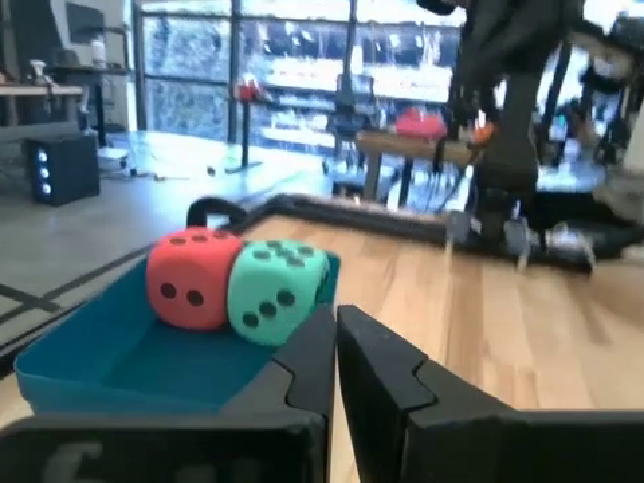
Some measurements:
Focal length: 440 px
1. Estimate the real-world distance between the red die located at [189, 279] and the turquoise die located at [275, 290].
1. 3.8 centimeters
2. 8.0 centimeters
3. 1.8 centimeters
2
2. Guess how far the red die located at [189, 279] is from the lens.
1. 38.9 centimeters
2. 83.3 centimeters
1
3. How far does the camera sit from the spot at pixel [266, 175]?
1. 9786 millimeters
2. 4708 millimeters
2
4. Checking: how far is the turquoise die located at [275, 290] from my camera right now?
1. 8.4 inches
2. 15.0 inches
2
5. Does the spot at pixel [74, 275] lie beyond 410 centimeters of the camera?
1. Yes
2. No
2
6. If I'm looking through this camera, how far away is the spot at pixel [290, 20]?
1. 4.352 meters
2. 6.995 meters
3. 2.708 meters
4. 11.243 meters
1
